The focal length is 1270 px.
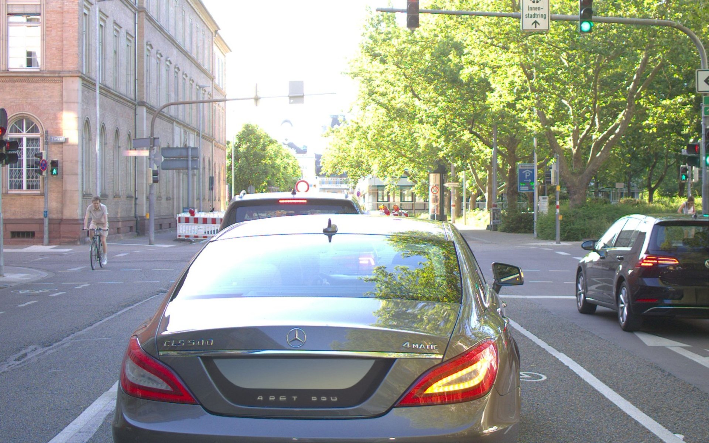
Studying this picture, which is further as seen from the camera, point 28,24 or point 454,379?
point 28,24

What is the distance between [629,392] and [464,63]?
56.9m

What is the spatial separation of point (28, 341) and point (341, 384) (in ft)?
32.2

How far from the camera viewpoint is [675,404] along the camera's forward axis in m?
9.85

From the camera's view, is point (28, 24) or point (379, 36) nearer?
point (28, 24)

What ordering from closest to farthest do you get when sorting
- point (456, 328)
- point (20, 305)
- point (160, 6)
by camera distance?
point (456, 328) < point (20, 305) < point (160, 6)

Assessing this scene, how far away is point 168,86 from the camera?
2397 inches

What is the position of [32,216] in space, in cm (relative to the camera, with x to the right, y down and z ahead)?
(-1123, -1, 4445)

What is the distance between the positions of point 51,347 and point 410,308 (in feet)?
30.8

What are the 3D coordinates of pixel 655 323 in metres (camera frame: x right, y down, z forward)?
(3.51, 1.22, 14.64)

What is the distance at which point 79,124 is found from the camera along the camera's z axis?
44270 mm

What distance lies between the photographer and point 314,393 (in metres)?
5.10

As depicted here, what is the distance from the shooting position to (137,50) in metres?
54.1

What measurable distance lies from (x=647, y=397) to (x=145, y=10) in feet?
159

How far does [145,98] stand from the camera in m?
55.4

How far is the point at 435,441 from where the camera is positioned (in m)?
5.05

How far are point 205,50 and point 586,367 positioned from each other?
66344 millimetres

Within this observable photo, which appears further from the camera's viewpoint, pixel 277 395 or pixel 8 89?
pixel 8 89

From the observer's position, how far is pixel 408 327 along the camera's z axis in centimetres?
511

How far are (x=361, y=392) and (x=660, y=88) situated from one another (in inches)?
2214

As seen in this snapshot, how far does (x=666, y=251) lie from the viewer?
47.4 ft

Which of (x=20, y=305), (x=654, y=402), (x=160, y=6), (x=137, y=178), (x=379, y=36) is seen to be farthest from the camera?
(x=379, y=36)

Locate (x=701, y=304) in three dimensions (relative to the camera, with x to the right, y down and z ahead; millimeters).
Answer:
(3941, 984, 14283)
